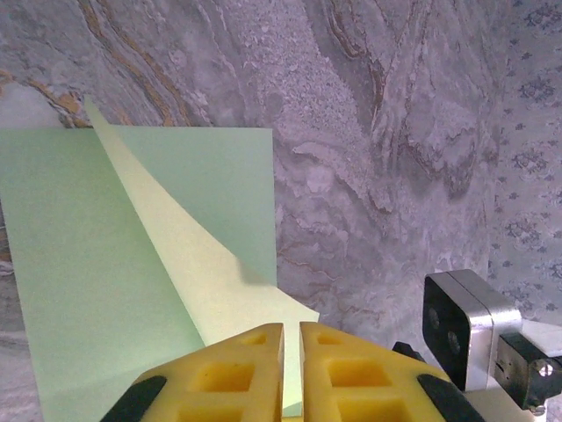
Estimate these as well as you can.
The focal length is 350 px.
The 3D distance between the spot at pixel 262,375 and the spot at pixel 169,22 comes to 11.7 centimetres.
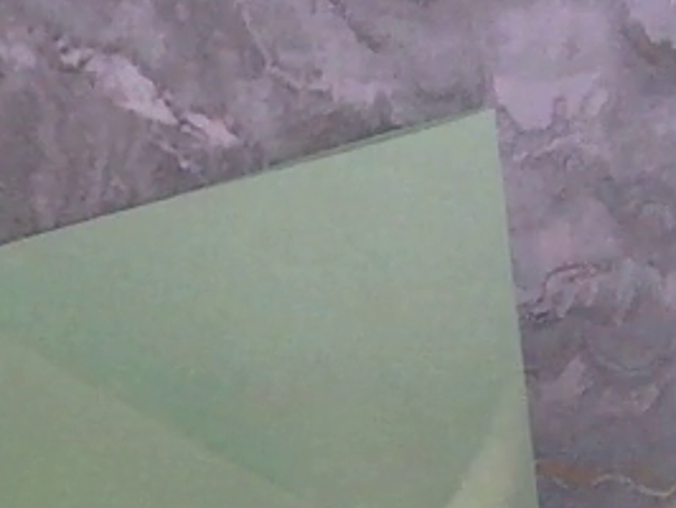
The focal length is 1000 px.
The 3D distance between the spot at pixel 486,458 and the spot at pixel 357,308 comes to 2.7 centimetres.
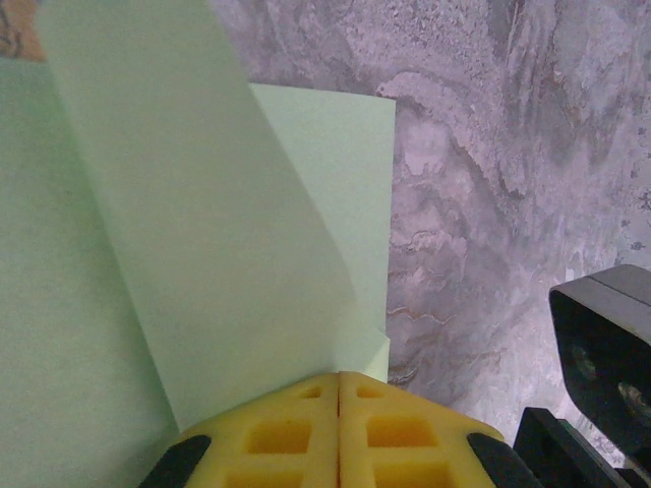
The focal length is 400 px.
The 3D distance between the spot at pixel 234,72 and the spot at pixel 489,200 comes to 11.9 centimetres.
